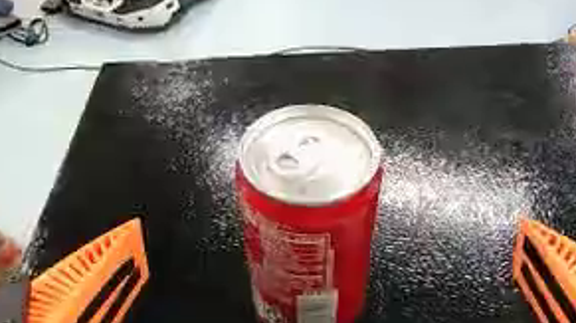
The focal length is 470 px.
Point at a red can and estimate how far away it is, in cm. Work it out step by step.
Location: (309, 159)
Edge pixels: (244, 223), (373, 223)
Size in pixels = 373 - 244 = 129 px
True size ≈ 4.9 cm
Distance = focal length · true size / size in pixels = 470 · 4.9 / 129 = 17.9 cm
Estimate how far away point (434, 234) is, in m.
0.28
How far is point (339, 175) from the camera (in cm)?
17.2
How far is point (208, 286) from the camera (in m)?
0.25
